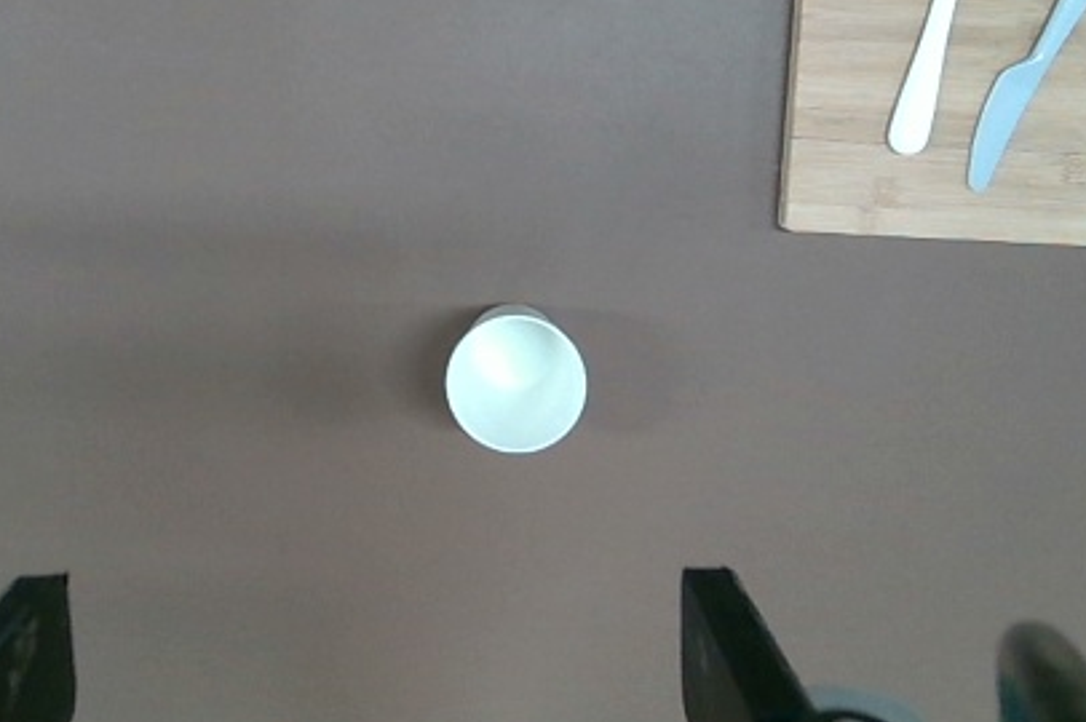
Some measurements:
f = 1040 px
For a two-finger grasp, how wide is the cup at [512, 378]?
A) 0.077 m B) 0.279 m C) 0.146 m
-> A
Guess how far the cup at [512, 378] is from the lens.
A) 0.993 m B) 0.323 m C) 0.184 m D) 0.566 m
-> D
